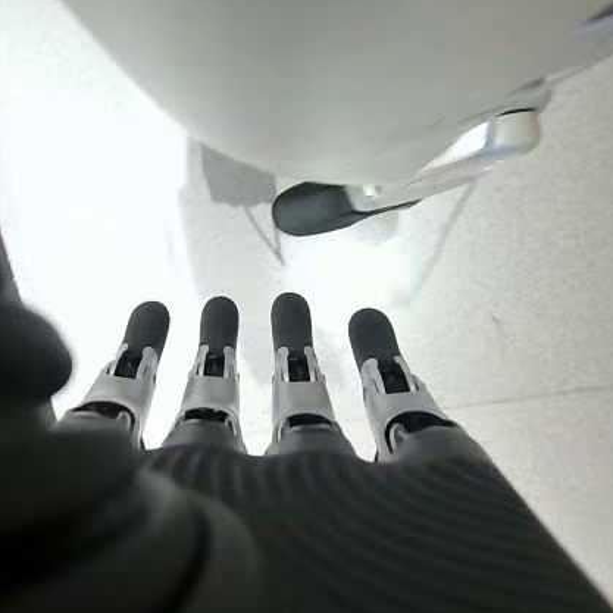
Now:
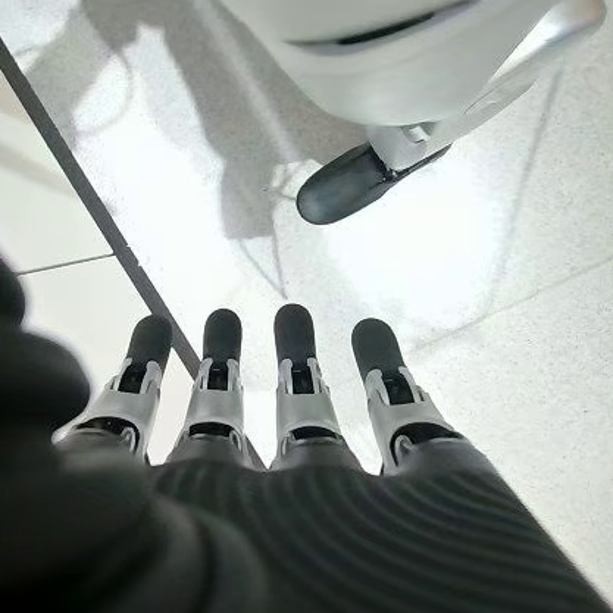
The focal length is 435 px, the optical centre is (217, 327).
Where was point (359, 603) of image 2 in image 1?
on the gripper
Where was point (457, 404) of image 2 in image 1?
hidden
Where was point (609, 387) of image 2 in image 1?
hidden
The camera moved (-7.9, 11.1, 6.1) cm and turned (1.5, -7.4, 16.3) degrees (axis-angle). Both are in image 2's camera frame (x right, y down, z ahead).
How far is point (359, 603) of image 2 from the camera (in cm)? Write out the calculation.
In image 1: it moves with the camera, so can't triangulate
Estimated depth: about 5.0 cm
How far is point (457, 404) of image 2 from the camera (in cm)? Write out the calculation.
In image 1: hidden, so can't triangulate
Estimated depth: about 51.1 cm
